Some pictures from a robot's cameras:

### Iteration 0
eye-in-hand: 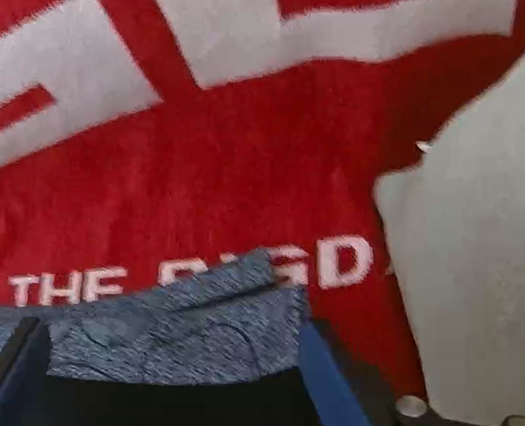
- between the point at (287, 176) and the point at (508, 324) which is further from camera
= point at (287, 176)

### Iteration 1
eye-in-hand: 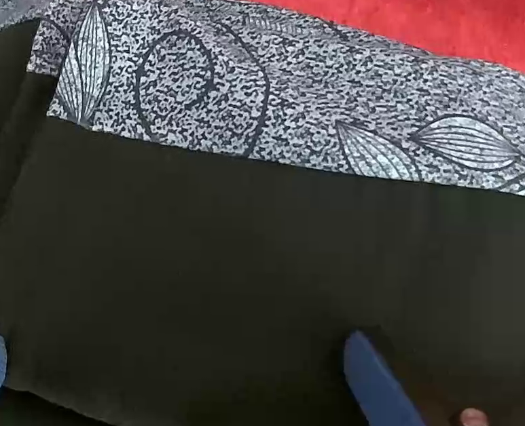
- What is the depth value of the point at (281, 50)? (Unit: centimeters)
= 13.0
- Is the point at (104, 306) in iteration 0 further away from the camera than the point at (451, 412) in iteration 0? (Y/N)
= Y
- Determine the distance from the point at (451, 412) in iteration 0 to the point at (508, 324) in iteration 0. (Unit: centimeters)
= 4.6

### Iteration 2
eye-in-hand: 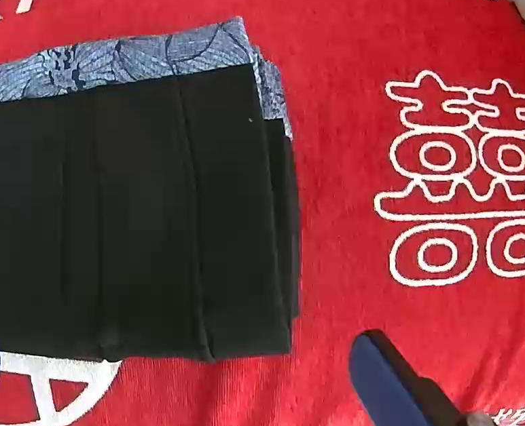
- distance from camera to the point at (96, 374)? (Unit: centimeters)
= 25.7
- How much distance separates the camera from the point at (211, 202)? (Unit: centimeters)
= 21.2
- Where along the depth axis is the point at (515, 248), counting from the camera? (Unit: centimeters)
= 29.2

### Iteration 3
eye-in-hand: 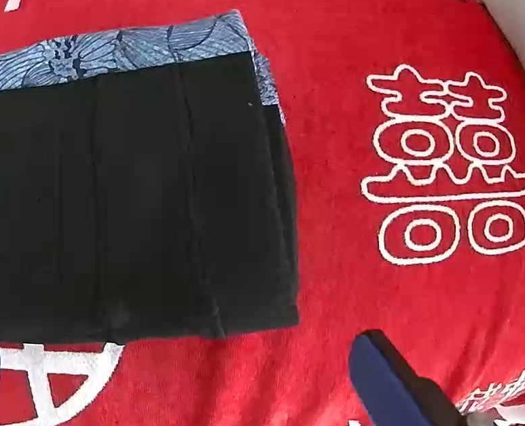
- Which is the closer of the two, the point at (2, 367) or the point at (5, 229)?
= point at (5, 229)
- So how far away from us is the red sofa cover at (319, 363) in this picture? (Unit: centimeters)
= 28.4
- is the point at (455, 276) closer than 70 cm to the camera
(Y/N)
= Y
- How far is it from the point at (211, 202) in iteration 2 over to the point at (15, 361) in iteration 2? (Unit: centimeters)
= 19.6
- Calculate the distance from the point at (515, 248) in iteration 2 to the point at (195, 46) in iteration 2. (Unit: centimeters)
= 27.9
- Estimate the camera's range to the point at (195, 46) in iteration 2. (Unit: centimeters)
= 21.3
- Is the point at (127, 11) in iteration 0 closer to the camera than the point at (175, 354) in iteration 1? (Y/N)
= N
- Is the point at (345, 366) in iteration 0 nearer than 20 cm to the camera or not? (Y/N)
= Y
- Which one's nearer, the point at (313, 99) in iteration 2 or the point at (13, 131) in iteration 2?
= point at (13, 131) in iteration 2
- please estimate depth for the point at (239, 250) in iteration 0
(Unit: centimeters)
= 21.6
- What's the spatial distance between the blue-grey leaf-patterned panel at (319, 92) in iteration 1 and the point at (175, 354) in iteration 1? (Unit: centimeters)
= 8.8
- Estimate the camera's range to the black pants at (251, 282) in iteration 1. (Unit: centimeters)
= 11.0
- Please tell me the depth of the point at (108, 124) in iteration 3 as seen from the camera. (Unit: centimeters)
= 22.2
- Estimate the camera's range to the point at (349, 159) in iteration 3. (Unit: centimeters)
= 30.8
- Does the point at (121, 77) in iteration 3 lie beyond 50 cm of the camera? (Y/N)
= N
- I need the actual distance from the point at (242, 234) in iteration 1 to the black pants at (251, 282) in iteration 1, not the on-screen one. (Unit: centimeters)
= 1.4
